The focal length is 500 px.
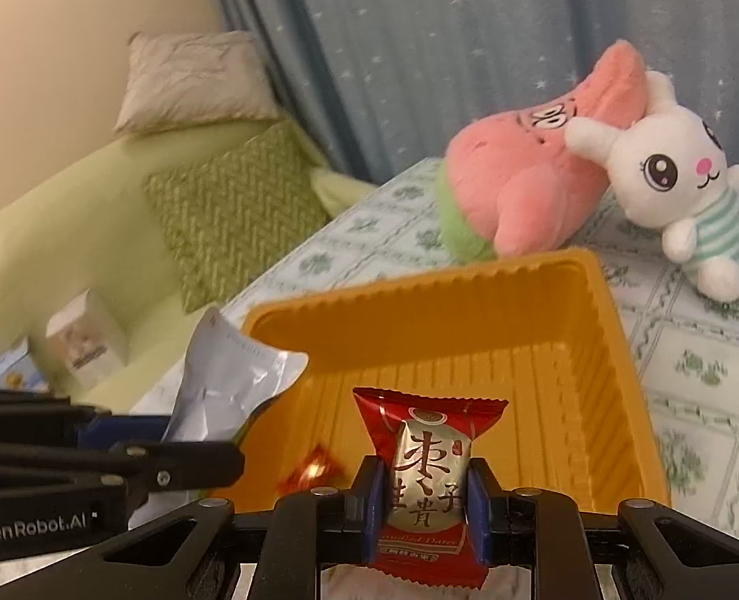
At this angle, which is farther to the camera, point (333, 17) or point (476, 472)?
point (333, 17)

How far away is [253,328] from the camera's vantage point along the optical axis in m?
0.39

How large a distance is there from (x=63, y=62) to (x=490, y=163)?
55.69 inches

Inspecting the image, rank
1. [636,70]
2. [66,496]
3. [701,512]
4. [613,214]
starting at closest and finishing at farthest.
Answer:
[66,496]
[701,512]
[636,70]
[613,214]

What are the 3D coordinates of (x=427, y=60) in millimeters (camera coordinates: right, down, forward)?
(103, -476, 921)

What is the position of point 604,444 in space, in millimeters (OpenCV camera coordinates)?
(131, 80, 255)

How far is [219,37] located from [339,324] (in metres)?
1.29

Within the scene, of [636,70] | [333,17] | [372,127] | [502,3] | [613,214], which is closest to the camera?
[636,70]

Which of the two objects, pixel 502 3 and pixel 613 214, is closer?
pixel 613 214

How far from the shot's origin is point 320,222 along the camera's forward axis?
128.1 cm

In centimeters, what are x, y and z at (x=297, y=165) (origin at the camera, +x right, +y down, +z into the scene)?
(-18.8, -34.8, 127.6)

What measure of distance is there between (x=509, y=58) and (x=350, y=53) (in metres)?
0.52

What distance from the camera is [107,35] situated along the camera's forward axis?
1.25 meters

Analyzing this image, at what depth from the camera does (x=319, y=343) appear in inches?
15.86

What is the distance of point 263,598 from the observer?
59 millimetres

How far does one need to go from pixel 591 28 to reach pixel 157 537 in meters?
0.84

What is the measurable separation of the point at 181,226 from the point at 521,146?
0.98 meters

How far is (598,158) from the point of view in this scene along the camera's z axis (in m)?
0.36

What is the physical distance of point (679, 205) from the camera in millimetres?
333

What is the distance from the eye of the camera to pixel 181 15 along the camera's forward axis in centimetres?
136.2

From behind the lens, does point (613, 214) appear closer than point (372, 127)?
Yes

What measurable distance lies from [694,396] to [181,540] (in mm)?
329

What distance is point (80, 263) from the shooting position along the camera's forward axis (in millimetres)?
1148
